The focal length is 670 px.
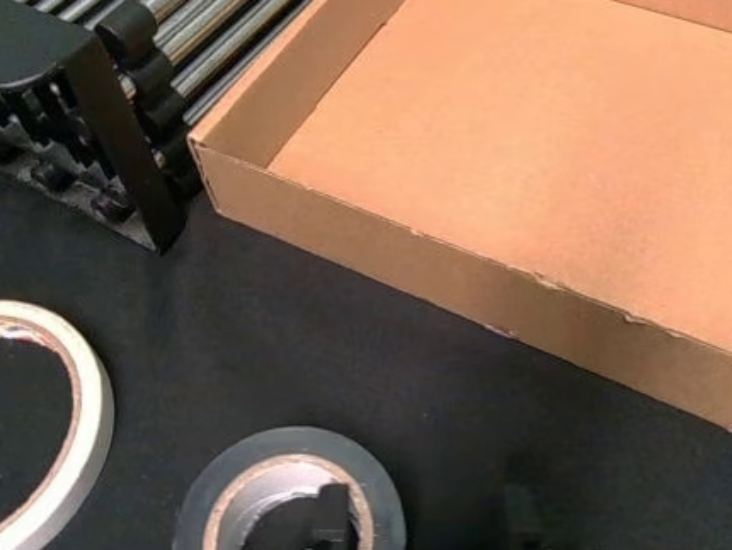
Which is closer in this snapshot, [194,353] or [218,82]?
[194,353]

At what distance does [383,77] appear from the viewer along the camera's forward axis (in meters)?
0.30

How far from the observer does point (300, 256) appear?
0.818 ft

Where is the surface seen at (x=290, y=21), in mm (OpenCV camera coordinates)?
(-30, -100, 272)

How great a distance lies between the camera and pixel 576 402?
20.7 cm

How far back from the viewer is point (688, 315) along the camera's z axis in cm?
22.2

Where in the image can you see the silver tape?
(288, 547)

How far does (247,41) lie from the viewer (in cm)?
25.9

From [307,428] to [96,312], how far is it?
0.310 feet

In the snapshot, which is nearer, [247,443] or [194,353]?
[247,443]

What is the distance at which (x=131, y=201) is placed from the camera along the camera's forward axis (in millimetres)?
230

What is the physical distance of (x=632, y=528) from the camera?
0.602 feet

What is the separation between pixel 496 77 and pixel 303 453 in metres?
0.19

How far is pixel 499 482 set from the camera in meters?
0.19

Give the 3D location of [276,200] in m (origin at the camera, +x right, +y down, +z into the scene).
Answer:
(-0.030, -0.025, 0.232)

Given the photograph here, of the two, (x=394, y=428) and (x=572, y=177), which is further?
(x=572, y=177)

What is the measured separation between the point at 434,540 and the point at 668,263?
0.13m

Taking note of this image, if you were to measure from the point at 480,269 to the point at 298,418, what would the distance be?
0.242 ft
